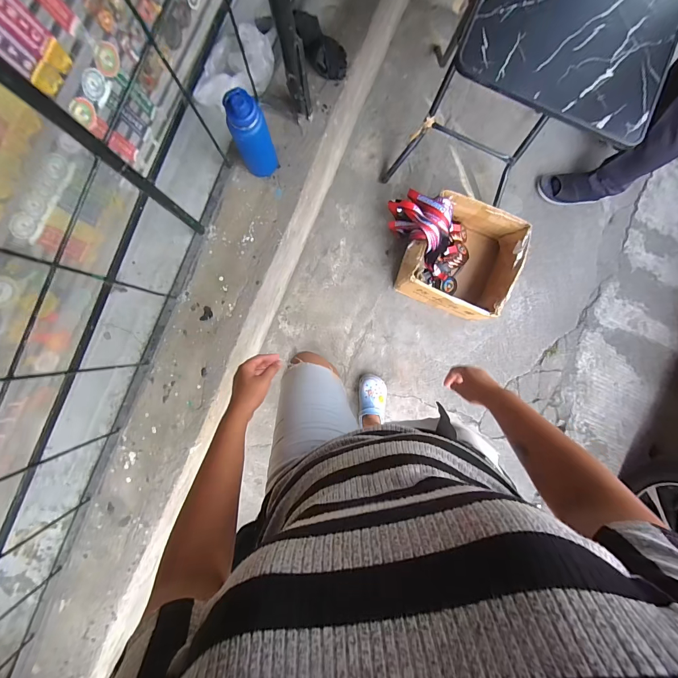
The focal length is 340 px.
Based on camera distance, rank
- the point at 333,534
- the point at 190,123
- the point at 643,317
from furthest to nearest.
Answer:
1. the point at 643,317
2. the point at 190,123
3. the point at 333,534

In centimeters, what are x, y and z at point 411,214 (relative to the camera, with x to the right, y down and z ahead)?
(24.5, -41.9, 113.4)

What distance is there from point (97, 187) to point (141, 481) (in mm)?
794

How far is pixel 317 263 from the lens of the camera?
4.365ft

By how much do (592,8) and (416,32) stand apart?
879 mm

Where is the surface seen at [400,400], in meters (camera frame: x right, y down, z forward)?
(0.250, 0.250, 1.362)

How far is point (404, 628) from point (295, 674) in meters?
0.056

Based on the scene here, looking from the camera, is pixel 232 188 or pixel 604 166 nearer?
pixel 232 188

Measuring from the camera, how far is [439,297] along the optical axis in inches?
47.13

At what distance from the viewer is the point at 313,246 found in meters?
1.334

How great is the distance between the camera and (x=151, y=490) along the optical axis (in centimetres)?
97.1

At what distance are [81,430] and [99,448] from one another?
0.372 ft

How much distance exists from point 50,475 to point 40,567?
0.268 meters

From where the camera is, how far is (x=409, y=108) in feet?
4.360

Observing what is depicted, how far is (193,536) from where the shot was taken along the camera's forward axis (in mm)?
395

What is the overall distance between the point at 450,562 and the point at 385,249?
1.257 m

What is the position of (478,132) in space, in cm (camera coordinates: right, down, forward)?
(56.1, -83.2, 135.7)

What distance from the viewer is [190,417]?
3.189ft

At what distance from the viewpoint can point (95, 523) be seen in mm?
965

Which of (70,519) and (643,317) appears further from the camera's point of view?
(643,317)

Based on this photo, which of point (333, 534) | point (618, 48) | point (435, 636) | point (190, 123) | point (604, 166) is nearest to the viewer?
point (435, 636)

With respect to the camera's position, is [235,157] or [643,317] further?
[643,317]

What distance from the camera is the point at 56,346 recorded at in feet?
3.061
